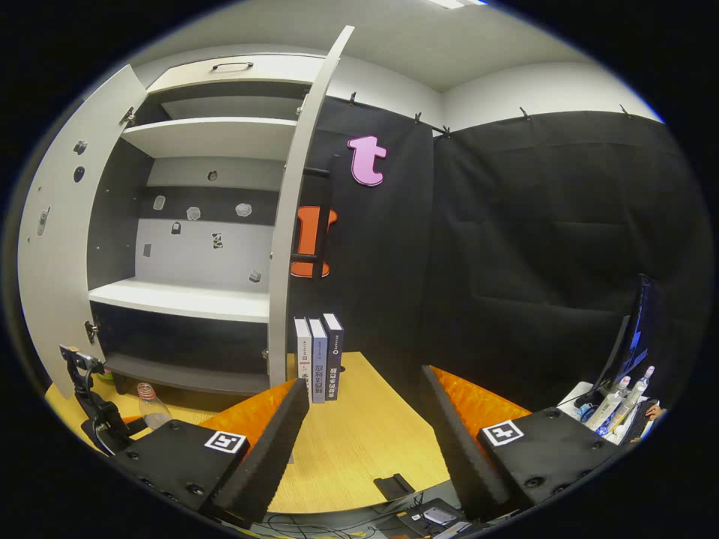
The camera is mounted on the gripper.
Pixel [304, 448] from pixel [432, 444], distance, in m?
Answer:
My estimate is 0.316 metres.
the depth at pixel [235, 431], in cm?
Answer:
7.0 centimetres.
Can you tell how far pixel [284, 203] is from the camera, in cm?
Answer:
The camera is 18.1 centimetres from pixel [284, 203].
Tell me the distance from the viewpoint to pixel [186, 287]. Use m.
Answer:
Around 0.535 metres.
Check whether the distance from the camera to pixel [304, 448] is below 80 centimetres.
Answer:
yes
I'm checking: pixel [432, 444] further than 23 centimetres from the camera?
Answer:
yes
